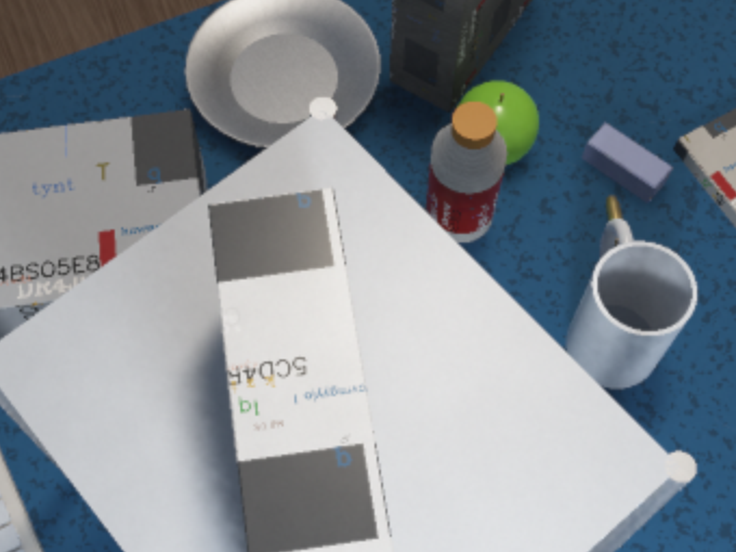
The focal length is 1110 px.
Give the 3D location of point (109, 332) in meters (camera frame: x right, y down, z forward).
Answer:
(-0.134, 0.029, 0.572)

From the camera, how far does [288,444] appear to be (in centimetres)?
44.3

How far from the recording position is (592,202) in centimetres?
87.8

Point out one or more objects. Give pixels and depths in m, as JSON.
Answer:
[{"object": "block", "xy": [626, 163], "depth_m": 0.864}, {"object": "bottle", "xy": [466, 172], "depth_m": 0.775}]

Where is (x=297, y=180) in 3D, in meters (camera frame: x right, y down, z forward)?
(-0.039, -0.052, 0.611)

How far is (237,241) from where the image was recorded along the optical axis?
0.48 metres

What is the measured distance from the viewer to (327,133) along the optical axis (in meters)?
0.62

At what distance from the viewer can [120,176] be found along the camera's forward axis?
78.5 centimetres

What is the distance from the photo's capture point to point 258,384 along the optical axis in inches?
17.89

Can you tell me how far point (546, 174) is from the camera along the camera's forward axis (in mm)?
889

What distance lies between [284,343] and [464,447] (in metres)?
0.13

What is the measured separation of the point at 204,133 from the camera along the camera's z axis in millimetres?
904
